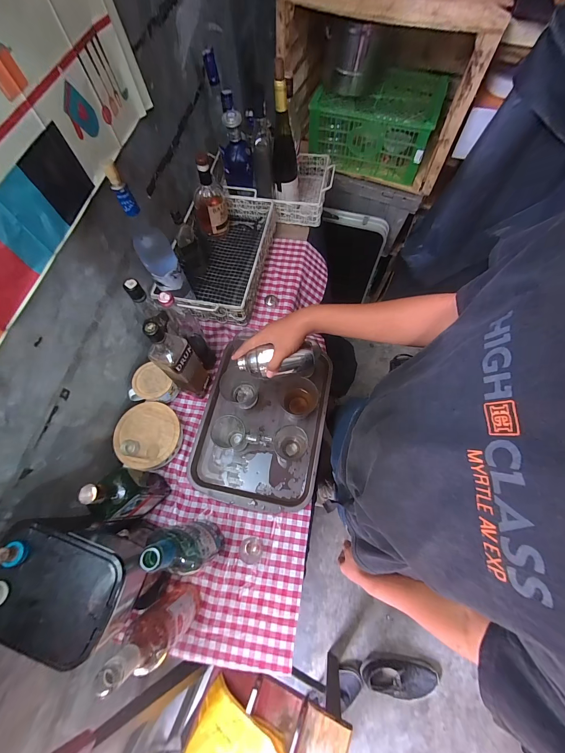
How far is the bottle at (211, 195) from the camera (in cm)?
82.2
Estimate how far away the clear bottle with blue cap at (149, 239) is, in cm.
63.6
